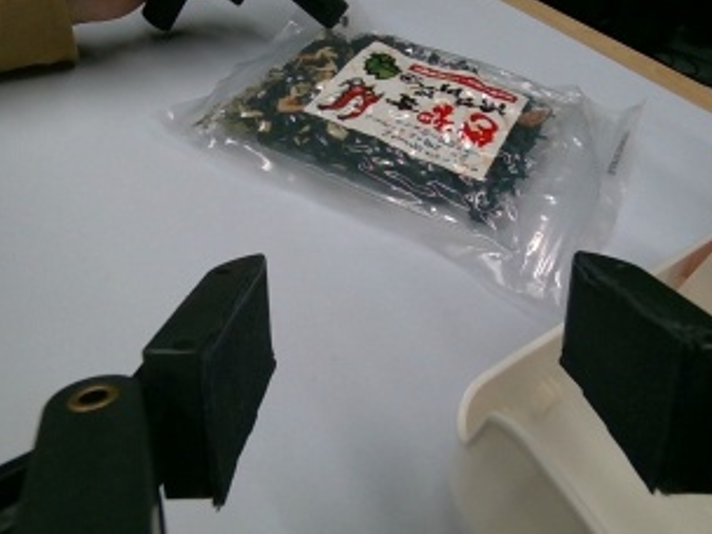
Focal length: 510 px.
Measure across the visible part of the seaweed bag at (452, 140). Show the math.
Actual size ≈ 26.7 cm
Edges: (271, 53), (614, 219)
Size in pixels = sqrt((614 - 271)^2 + (219 - 53)^2) = 381 px
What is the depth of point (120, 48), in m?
0.397
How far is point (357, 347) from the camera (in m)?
0.236
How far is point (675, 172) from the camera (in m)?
0.334
